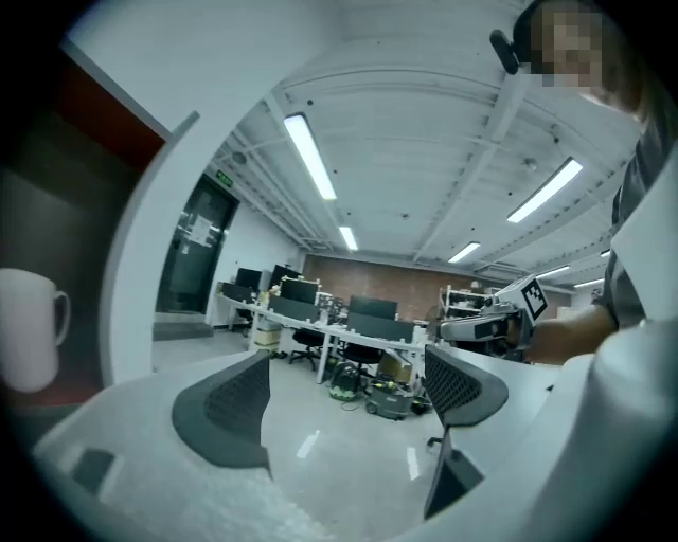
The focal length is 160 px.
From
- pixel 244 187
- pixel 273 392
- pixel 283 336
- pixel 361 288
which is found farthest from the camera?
pixel 361 288

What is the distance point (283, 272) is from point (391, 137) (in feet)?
12.288

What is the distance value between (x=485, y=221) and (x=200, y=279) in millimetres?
5388

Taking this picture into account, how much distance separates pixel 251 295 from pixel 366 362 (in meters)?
2.008

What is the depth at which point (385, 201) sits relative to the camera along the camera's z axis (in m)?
2.619

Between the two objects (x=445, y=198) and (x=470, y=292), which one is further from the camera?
(x=470, y=292)

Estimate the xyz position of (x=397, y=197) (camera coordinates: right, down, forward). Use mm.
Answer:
(893, -1221, 2437)

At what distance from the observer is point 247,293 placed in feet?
7.937

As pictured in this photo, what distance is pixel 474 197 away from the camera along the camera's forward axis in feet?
6.198

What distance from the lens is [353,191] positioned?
2512 millimetres

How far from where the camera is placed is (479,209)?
208.0 centimetres

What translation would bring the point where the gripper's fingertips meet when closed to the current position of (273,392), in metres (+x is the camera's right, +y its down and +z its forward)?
(-0.764, 1.263, 1.306)

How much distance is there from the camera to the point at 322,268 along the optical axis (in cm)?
533.5

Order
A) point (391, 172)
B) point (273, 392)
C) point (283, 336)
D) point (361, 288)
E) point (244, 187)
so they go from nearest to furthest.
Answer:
1. point (273, 392)
2. point (391, 172)
3. point (244, 187)
4. point (283, 336)
5. point (361, 288)

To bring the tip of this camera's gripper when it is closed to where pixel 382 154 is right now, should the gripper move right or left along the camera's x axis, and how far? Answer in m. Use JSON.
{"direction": "right", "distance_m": 0.468}

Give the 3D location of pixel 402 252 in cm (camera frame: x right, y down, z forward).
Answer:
(175.1, -56.4, 463.2)

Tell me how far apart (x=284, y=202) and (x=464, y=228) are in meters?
3.628

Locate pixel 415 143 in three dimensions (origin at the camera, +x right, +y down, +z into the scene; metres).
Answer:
(0.795, -1.413, 1.403)

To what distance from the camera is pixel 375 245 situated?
468.1 centimetres

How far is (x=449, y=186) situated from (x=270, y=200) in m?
3.380

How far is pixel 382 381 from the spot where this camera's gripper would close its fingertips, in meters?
1.728

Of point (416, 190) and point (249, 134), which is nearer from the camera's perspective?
point (249, 134)

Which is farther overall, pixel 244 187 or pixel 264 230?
pixel 264 230

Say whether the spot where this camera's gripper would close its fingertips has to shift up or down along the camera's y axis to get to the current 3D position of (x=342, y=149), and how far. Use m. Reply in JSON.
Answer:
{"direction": "up", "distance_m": 1.561}

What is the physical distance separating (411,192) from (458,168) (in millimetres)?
783

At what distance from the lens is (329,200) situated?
2.771 meters

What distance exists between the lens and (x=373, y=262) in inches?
199.32
